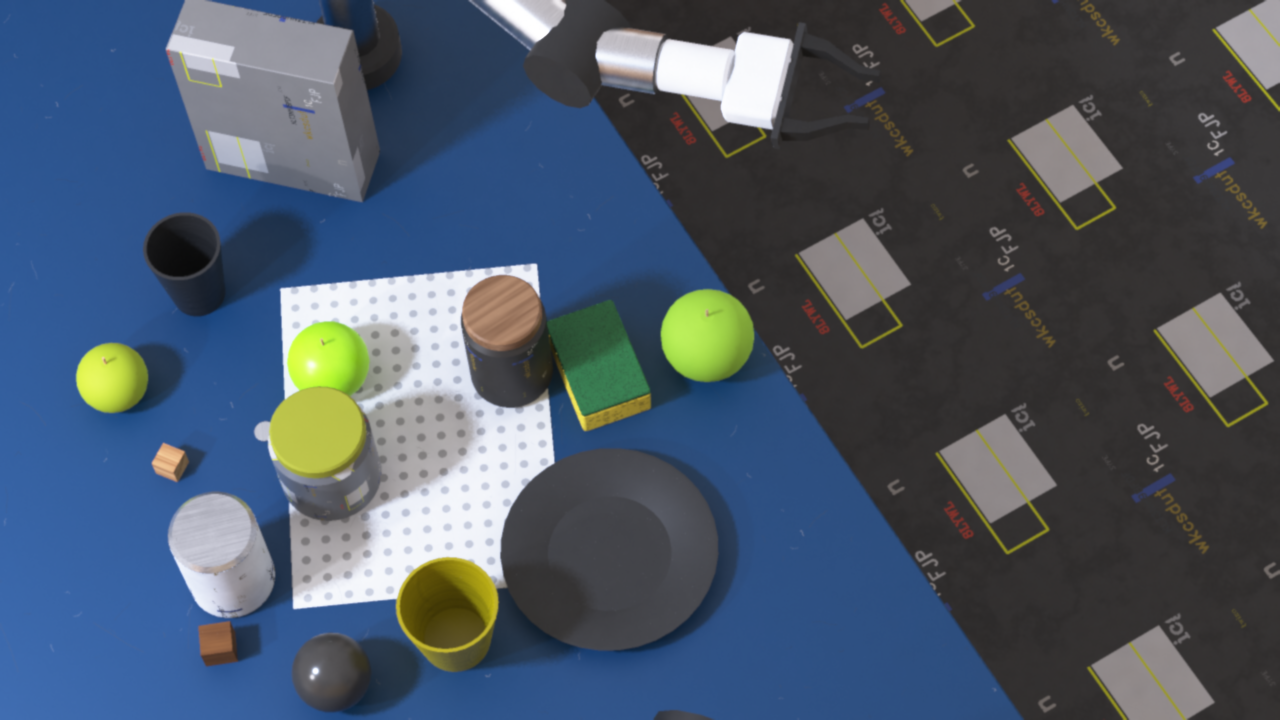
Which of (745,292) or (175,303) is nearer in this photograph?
(175,303)

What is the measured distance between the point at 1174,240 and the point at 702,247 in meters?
0.551

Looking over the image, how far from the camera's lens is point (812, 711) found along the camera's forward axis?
2.301m

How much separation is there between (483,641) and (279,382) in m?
0.342

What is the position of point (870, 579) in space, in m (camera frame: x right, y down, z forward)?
(0.199, 0.189, 2.352)

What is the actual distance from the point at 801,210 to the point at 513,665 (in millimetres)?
1038

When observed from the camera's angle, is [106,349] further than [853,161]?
No

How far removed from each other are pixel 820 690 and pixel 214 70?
751 millimetres

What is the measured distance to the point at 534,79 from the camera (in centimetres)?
223.2

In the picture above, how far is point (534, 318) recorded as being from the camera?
2.332 meters

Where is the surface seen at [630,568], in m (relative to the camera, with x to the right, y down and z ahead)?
(-0.008, 0.180, 2.358)

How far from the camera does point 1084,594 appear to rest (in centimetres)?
299.4

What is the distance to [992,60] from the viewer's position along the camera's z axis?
10.842ft

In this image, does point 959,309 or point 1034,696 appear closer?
point 1034,696

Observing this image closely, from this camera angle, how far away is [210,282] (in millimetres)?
2432

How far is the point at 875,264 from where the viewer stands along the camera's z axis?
125.38 inches

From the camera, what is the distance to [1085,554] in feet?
9.891
